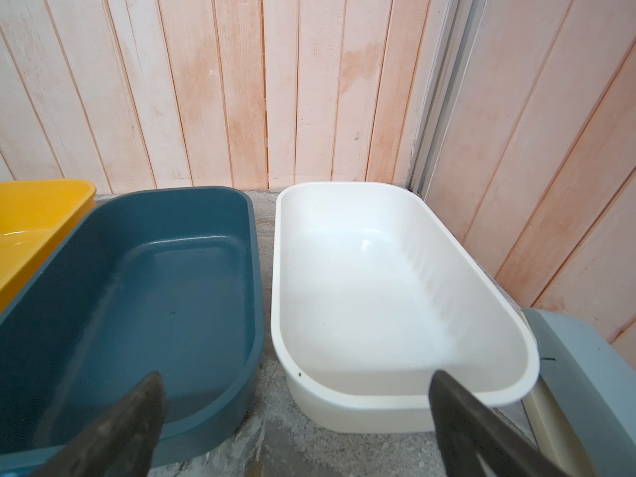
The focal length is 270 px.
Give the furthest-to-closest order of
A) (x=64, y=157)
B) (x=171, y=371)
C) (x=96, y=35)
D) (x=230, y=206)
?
(x=64, y=157)
(x=96, y=35)
(x=230, y=206)
(x=171, y=371)

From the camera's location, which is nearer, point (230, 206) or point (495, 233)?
point (230, 206)

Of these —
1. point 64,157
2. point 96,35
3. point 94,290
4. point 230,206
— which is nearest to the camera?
point 94,290

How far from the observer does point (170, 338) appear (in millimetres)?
218

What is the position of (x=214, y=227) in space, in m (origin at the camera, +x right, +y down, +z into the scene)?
(-0.130, -0.013, 0.320)

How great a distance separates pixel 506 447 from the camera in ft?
0.21

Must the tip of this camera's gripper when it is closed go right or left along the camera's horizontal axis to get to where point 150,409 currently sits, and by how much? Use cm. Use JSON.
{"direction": "left", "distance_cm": 4.4}

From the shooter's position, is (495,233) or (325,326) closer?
(325,326)

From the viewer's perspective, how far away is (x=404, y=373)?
0.22 metres

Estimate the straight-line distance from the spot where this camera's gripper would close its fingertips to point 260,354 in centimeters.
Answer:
6.1

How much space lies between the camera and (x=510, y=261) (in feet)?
1.22

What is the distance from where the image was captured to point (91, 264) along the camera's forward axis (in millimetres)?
233

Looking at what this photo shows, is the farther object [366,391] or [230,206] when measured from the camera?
[230,206]

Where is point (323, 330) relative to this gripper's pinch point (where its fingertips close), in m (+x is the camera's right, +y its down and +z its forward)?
(0.013, 0.028, 0.145)

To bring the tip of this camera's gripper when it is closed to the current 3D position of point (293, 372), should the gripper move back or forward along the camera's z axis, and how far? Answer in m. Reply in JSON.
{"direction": "forward", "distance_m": 0.050}

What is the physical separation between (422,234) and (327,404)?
0.20 m

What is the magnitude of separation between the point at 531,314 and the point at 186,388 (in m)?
0.27

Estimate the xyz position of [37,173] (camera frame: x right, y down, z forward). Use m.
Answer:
(-0.475, -0.103, 0.407)

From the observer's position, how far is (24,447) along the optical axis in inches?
5.71

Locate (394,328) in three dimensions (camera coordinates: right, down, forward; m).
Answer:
(0.068, 0.076, 0.250)

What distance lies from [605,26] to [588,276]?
217mm

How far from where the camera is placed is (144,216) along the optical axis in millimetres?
291

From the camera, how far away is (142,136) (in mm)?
412

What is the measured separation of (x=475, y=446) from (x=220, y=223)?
0.30 meters

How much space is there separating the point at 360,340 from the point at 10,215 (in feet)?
1.43

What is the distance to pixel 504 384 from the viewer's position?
6.32 inches

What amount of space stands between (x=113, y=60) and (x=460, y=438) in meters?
0.53
